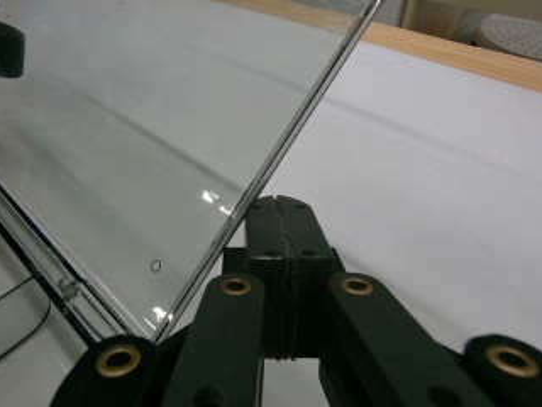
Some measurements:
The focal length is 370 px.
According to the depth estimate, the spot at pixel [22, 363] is 12.3 cm from the camera.
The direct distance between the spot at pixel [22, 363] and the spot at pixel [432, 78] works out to 28.1 cm.
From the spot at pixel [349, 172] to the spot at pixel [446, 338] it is 9.1 cm.
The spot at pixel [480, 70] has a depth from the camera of 31.0 cm.
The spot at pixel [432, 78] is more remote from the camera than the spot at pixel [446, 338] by 12.8 cm.
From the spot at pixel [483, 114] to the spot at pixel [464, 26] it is 175.0 cm.
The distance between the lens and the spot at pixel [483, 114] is 23.1 cm.
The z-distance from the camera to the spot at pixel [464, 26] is 165.9 cm.
